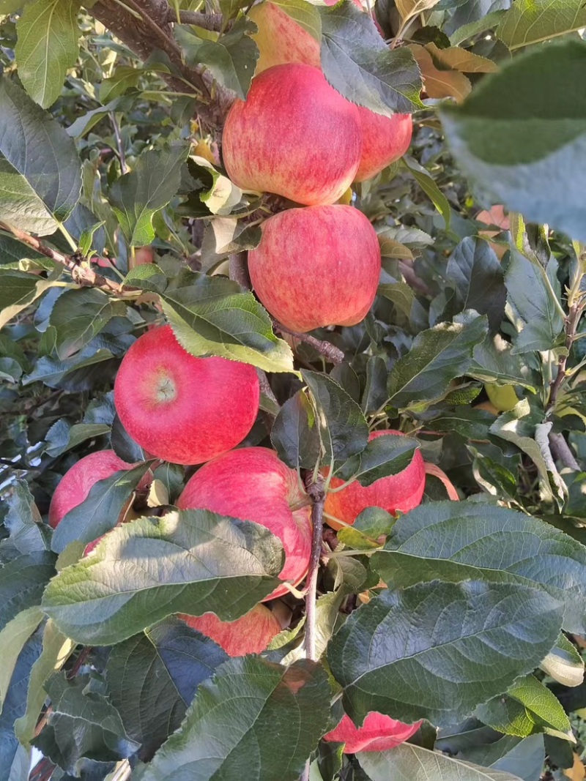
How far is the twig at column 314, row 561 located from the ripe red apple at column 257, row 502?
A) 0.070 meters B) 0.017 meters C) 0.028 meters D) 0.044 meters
D
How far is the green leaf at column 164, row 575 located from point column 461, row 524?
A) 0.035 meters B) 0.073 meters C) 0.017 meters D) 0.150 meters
D
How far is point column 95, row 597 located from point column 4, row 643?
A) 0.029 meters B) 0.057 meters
B
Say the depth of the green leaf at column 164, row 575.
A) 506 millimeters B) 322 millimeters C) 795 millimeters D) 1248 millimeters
B
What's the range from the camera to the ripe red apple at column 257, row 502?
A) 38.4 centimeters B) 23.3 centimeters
A
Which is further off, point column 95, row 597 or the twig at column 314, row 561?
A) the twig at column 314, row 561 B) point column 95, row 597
A
